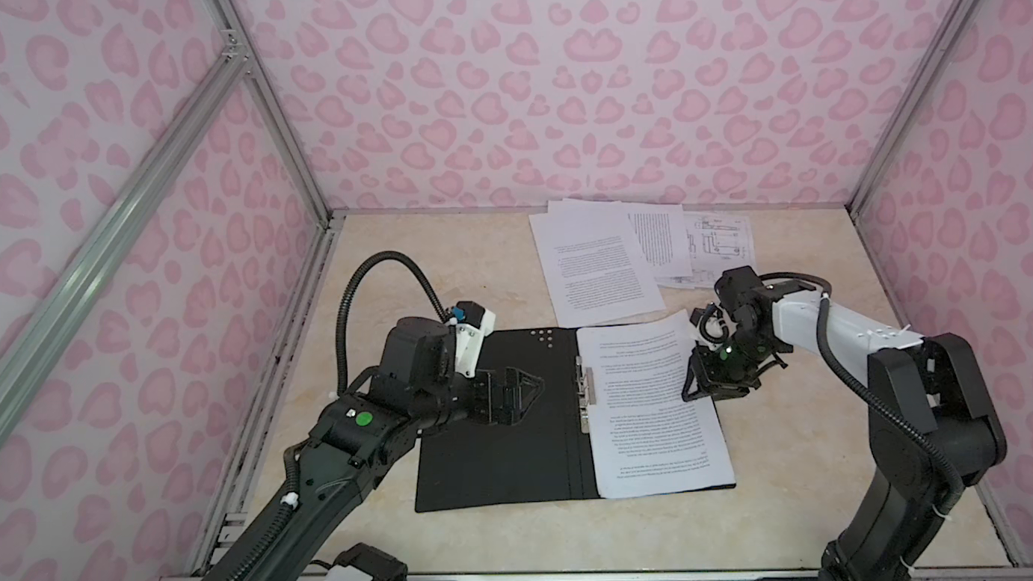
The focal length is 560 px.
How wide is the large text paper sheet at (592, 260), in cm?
22.0
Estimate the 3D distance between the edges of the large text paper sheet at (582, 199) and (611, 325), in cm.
31.9
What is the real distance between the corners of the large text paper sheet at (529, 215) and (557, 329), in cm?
28.4
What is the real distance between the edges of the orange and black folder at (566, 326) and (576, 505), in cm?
31.2
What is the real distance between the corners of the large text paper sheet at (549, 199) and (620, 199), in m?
0.158
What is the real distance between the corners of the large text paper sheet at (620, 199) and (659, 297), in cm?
26.6
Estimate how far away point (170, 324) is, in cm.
82.2
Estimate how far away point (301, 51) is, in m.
0.981
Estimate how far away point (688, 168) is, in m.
1.188
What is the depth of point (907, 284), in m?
1.105
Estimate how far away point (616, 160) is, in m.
1.168
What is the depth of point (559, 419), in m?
0.913
